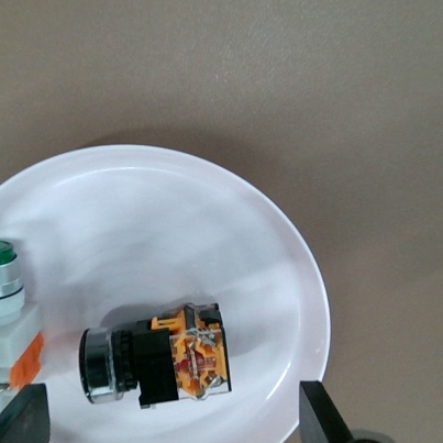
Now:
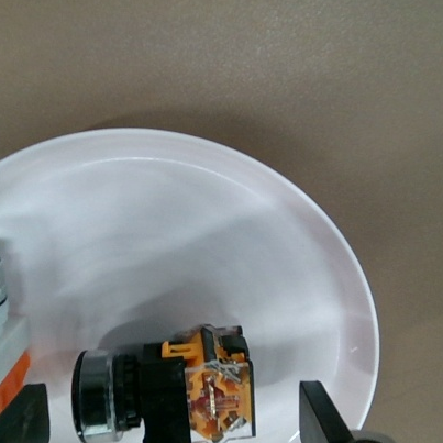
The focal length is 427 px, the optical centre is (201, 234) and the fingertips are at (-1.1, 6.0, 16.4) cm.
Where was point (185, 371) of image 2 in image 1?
[170, 338]
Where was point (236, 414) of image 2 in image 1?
[215, 373]
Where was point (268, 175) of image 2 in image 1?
[232, 178]
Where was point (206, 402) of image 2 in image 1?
[188, 364]
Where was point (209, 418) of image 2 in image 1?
[192, 377]
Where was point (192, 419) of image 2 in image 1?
[179, 378]
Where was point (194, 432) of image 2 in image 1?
[180, 389]
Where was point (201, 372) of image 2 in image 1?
[183, 338]
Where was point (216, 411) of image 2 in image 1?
[197, 371]
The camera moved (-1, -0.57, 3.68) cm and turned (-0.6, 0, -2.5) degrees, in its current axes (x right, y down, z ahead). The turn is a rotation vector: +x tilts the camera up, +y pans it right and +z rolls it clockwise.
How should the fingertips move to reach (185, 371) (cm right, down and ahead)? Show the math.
Match in image 1: (170, 338)
Lens distortion: small
With the camera's turn undone = (170, 338) rotated by (0.6, 0, 2.5) degrees = (166, 332)
Parallax in y = 332 - 371 = -39 px
Pixels from centre = 332 - 234 = 98 px
Depth = (focal length · move down - pixels from centre · move ahead) / parallax = (427 · (-0.57) - 98 · 3.68) / (-39) = (-243.39 - 360.64) / (-39) = -604.03 / (-39) = 15.5 cm
Right of the camera = (x - centre x) · depth / focal length = (185 - 201) · 15.5 / 427 = -0.6 cm
Down from the camera = (y - centre y) · depth / focal length = (371 - 234) · 15.5 / 427 = 5.0 cm
From the fingertips = (right, down, depth) - fingertips = (-0.6, 5.0, 15.5) - (-1.1, 6.0, 16.4) = (0.5, -1.0, -0.9) cm
Would closing now pinch that exact spot? maybe
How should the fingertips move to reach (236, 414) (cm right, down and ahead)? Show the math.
Match in image 1: (215, 373)
Lens distortion: small
With the camera's turn undone = (215, 373) rotated by (0.6, 0, 2.5) degrees = (209, 369)
Parallax in y = 369 - 414 = -45 px
Pixels from centre = 369 - 234 = 135 px
Depth = (focal length · move down - pixels from centre · move ahead) / parallax = (427 · (-0.57) - 135 · 3.68) / (-45) = (-243.39 - 496.8) / (-45) = -740.19 / (-45) = 16.4 cm
Right of the camera = (x - centre x) · depth / focal length = (236 - 201) · 16.4 / 427 = 1.3 cm
Down from the camera = (y - centre y) · depth / focal length = (414 - 234) · 16.4 / 427 = 6.9 cm
From the fingertips = (right, down, depth) - fingertips = (1.3, 6.9, 16.4) - (-1.1, 6.0, 16.4) = (2.4, 0.9, 0.0) cm
Would closing now pinch that exact spot? maybe
